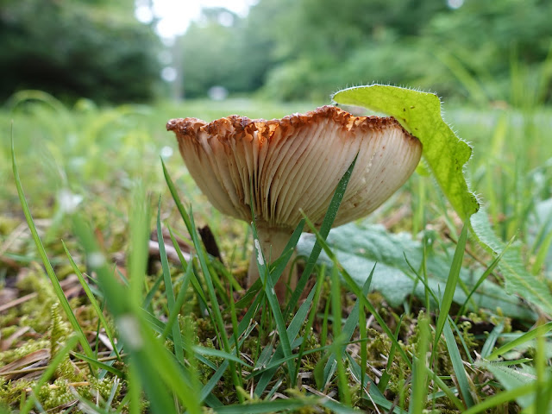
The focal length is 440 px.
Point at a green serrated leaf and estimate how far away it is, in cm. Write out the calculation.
Location: (448, 174)
Endpoints: (379, 84), (550, 314)
Apparent size = sqrt((550 - 379)**2 + (314 - 84)**2) = 287 px
Physical size ~ 8.0 cm
Depth = focal length * physical size / apparent size = 440 * 8.0 / 287 = 12.3 cm
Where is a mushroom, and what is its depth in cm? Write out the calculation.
Location: (294, 170)
Endpoints: (191, 173), (418, 161)
Apparent size = sqrt((418 - 191)**2 + (173 - 161)**2) = 227 px
Physical size ~ 6.1 cm
Depth = focal length * physical size / apparent size = 440 * 6.1 / 227 = 11.8 cm
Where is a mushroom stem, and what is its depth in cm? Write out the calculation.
Location: (272, 254)
Endpoints: (267, 227), (281, 303)
Apparent size = sqrt((281 - 267)**2 + (303 - 227)**2) = 77 px
Physical size ~ 2.4 cm
Depth = focal length * physical size / apparent size = 440 * 2.4 / 77 = 13.7 cm
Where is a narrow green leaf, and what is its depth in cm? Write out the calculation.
Location: (46, 259)
Endpoints: (11, 138), (90, 357)
Apparent size = sqrt((90 - 11)**2 + (357 - 138)**2) = 233 px
Physical size ~ 5.6 cm
Depth = focal length * physical size / apparent size = 440 * 5.6 / 233 = 10.6 cm
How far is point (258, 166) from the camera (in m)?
0.119
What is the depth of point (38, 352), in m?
0.121
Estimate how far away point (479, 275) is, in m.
0.149
